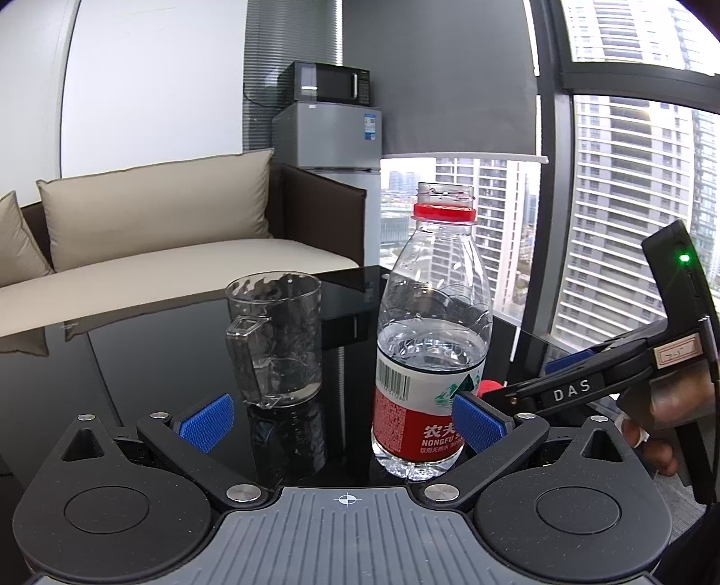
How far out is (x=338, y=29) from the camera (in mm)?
1738

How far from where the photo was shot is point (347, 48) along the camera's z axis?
1720 millimetres

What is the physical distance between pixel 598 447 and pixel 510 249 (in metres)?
1.344

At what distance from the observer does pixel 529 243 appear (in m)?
1.147

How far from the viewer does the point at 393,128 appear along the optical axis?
5.102 ft

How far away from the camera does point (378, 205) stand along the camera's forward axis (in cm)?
177.1

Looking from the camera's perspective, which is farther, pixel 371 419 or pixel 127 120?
pixel 127 120

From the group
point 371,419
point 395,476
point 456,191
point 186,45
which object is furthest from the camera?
point 186,45

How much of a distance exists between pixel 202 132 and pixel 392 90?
0.980 metres

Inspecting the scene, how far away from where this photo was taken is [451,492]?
2.41 inches

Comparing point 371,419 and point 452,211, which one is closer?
point 452,211

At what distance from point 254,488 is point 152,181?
130.9 centimetres

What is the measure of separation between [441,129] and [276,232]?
88.3cm

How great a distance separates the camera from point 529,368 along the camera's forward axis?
333 mm

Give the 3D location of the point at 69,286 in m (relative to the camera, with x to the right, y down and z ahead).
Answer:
(-0.798, -0.076, 0.729)

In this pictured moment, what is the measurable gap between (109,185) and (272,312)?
1195 millimetres

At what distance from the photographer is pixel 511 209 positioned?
3.857 ft

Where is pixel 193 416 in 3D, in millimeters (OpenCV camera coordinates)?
(-51, 35, 101)

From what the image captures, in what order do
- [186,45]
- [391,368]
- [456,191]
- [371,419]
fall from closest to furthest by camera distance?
[456,191], [391,368], [371,419], [186,45]

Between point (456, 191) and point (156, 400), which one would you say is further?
point (156, 400)

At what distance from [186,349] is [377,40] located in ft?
6.451

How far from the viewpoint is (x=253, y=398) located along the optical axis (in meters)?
0.259

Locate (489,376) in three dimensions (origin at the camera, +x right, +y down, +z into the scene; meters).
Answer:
(0.151, 0.067, 0.327)
